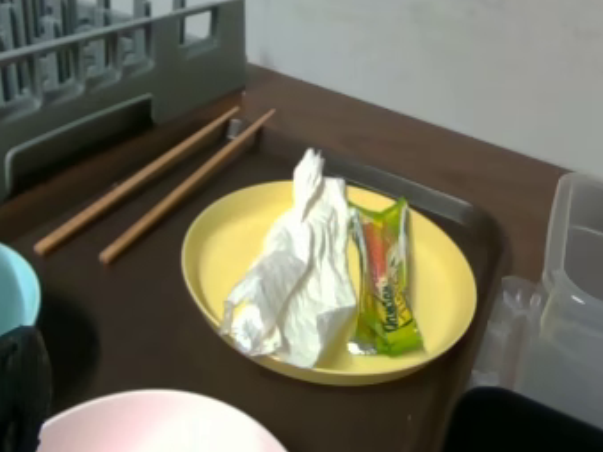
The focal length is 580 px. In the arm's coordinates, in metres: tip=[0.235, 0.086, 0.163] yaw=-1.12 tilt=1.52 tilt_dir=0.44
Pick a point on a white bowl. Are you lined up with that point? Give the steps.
White bowl: at (162, 449)
Going straight down, the gripper lands: below the picture
Offset right in the picture ≈ -0.052 m
Offset up in the picture ≈ 0.088 m
Picture right, in the arm's axes = (cos(yaw), sin(yaw)) = (cos(-1.12), sin(-1.12)) = (0.436, -0.900)
Picture up, in the arm's axes = (-sin(yaw), cos(yaw)) = (0.900, 0.436)
Move = offset right * picture right + offset up * picture up = -0.052 * (0.436, -0.900) + 0.088 * (0.900, 0.436) = (0.057, 0.085) m
Target = tip + move = (0.235, 0.086) + (0.057, 0.085) = (0.292, 0.171) m
Length of the move = sqrt(0.057^2 + 0.085^2) = 0.102 m
Lined up (within 0.02 m)? 0.102 >= 0.02, so no
